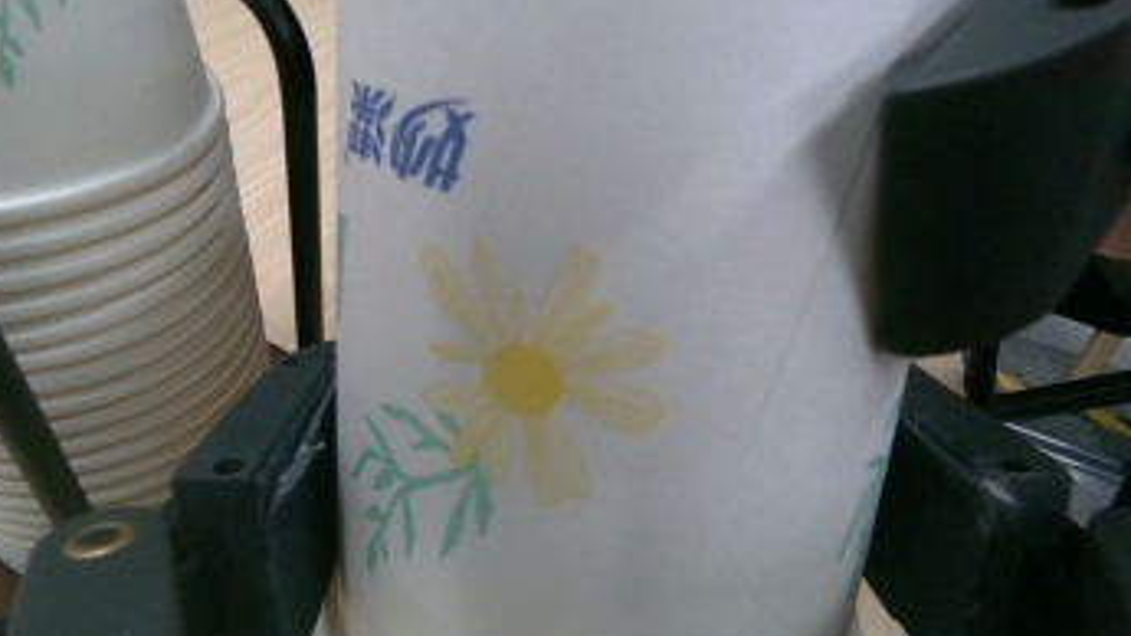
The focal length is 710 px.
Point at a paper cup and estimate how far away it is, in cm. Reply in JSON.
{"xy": [624, 385], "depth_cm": 4.8}
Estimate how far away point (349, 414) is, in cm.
6.1
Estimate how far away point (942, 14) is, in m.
0.043
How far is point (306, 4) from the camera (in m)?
0.487
